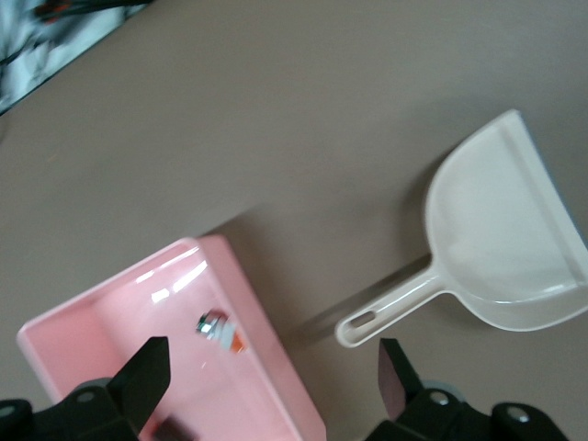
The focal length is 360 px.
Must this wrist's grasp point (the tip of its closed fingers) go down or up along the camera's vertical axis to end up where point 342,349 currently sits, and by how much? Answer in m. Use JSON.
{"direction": "down", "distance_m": 0.099}

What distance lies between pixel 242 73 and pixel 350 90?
0.134m

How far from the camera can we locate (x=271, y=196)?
1.462 ft

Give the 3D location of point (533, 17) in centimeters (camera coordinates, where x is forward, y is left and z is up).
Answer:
(39.0, -26.1, 22.8)

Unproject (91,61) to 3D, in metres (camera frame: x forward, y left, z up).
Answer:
(0.458, 0.267, 0.212)

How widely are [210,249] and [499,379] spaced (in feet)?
1.275

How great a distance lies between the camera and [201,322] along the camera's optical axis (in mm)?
456

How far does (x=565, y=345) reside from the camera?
42.6 centimetres

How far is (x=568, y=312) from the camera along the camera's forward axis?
404 millimetres

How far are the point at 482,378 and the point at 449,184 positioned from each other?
0.809 feet

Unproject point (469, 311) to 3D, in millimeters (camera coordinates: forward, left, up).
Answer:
(435, -213, -108)

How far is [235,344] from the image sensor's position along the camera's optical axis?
0.450 m

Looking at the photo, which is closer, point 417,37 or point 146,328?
point 417,37

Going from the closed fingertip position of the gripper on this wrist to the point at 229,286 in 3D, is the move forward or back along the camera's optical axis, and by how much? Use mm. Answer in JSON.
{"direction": "forward", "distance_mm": 238}

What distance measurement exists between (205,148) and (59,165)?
208 mm

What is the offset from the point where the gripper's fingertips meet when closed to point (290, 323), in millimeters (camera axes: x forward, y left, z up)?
(297, -2, -67)

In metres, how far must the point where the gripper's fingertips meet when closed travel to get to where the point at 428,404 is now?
0.080

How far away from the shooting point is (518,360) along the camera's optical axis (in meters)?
0.434

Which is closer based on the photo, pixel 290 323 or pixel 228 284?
pixel 228 284

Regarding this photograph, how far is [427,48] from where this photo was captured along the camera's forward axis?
40.6 cm

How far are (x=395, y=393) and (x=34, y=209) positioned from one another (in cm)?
54.3

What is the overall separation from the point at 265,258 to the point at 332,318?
0.114 metres

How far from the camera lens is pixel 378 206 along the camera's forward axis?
432 millimetres

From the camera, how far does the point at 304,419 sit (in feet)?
1.368

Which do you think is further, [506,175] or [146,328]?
[146,328]
